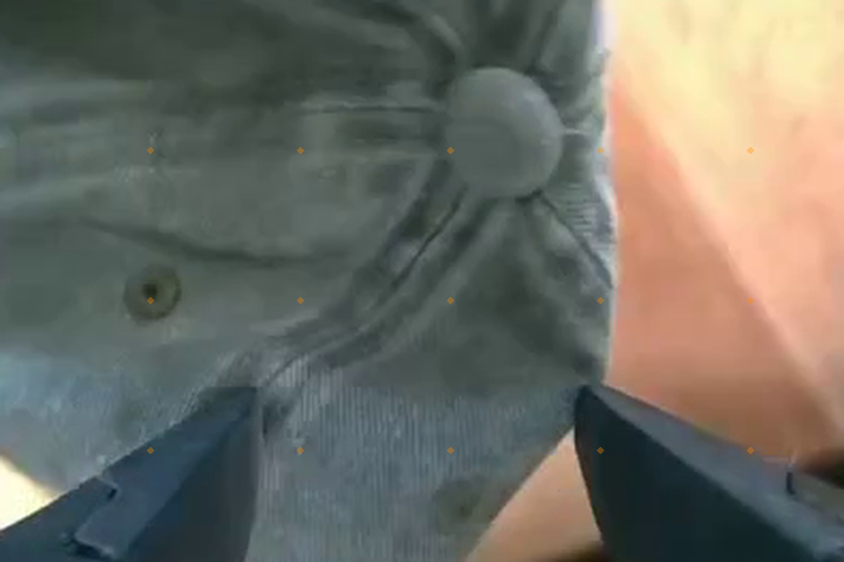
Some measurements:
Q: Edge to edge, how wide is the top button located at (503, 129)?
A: roughly 1.6 cm
